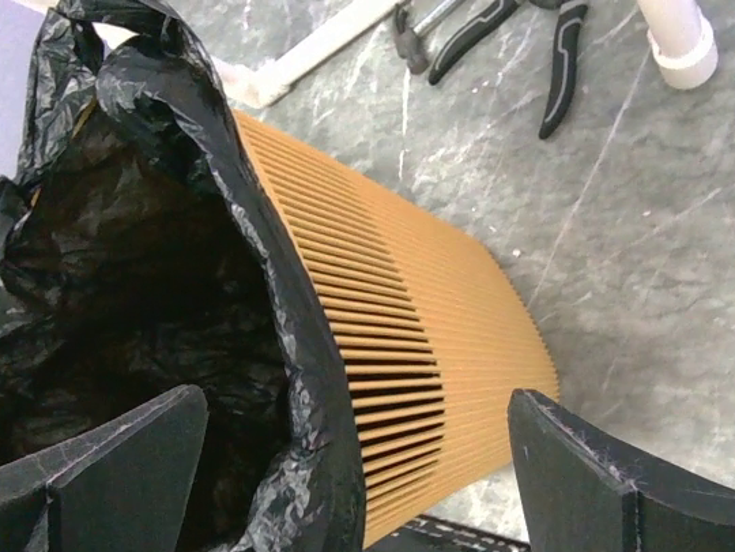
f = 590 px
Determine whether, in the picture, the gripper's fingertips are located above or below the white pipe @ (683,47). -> Below
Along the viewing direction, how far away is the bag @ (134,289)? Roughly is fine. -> Around 0.31 meters
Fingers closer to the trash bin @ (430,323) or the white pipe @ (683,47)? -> The trash bin
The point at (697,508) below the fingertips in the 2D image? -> Yes
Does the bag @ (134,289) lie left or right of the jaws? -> Left
